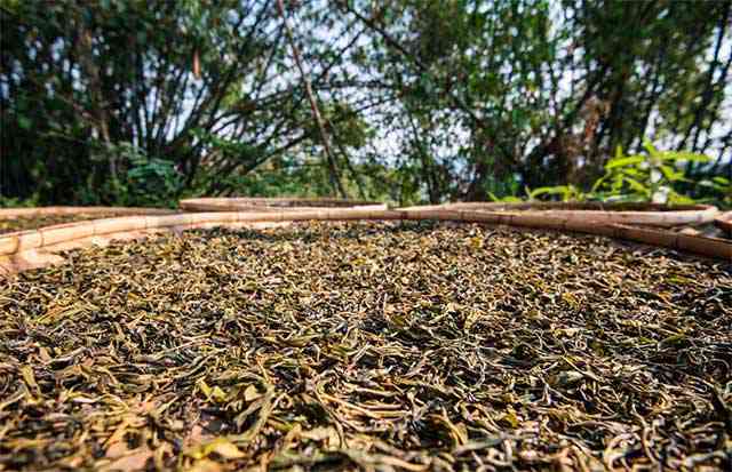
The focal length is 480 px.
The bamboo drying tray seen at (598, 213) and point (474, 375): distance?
98.1cm.
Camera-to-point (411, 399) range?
68.3cm.
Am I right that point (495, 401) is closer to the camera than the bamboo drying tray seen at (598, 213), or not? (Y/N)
Y.
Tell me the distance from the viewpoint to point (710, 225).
140.2cm.
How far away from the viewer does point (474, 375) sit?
72.9cm.
